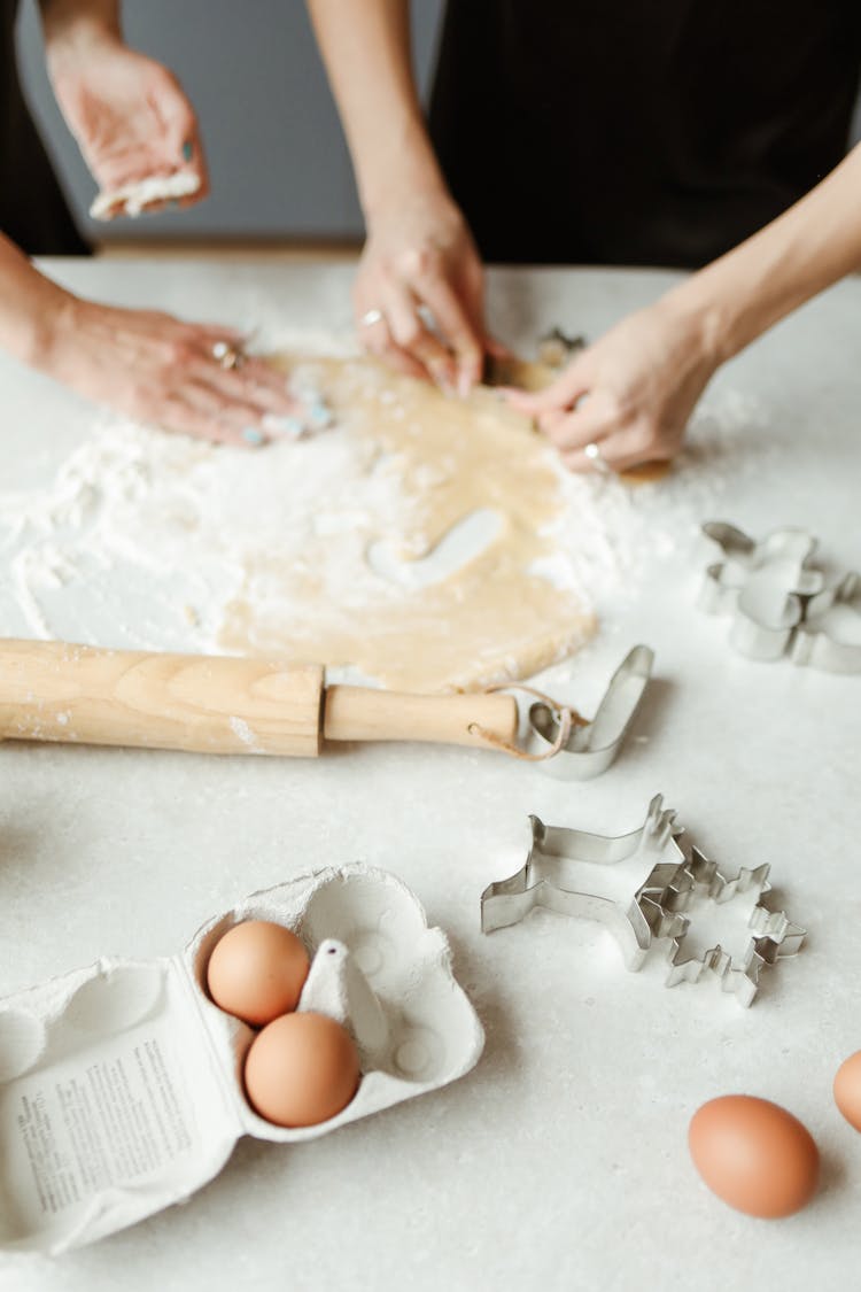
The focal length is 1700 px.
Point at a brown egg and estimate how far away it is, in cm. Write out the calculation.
Pixel: (754, 1155)
Endpoints: (697, 1112), (809, 1198)
Apparent size = sqrt((809 - 697)^2 + (1198 - 1112)^2) = 141 px
Physical size: about 5.8 cm
Depth = focal length * physical size / apparent size = 1700 * 5.8 / 141 = 69.9 cm
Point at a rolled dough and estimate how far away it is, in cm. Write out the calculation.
Pixel: (440, 500)
Endpoints: (396, 686), (454, 396)
Apparent size = sqrt((454 - 396)^2 + (686 - 396)^2) = 296 px
Physical size: about 15.9 cm
Depth = focal length * physical size / apparent size = 1700 * 15.9 / 296 = 91.3 cm
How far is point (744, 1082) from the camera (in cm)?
74.0
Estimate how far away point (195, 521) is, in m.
0.93
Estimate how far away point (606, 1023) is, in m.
0.75
